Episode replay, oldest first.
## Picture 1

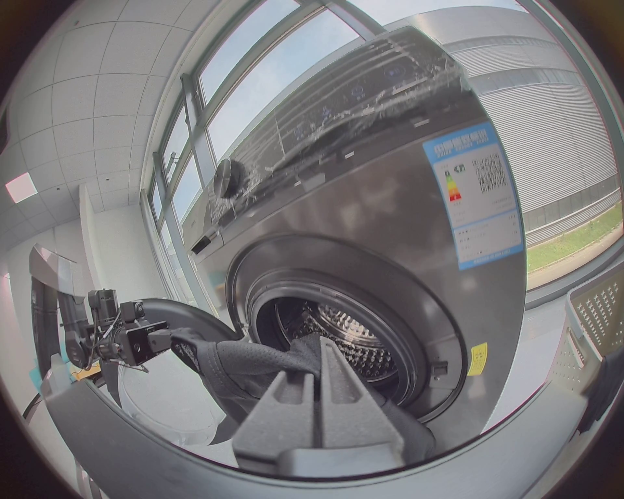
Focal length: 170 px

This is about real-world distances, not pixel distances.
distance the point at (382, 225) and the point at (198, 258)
0.410 m
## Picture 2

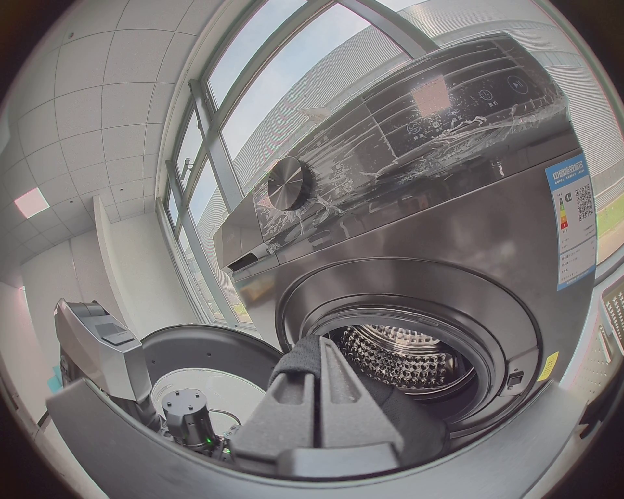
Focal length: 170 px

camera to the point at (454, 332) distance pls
0.136 m
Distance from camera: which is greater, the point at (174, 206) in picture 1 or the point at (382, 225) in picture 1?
the point at (174, 206) in picture 1
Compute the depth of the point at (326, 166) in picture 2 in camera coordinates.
0.154 m
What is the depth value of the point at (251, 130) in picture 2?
1.069 m
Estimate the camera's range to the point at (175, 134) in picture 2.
1.683 m
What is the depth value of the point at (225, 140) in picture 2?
1.255 m
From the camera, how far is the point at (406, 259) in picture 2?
0.142 m
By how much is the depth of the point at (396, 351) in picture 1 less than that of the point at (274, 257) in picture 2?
0.066 m
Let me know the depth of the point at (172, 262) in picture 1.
2.427 m
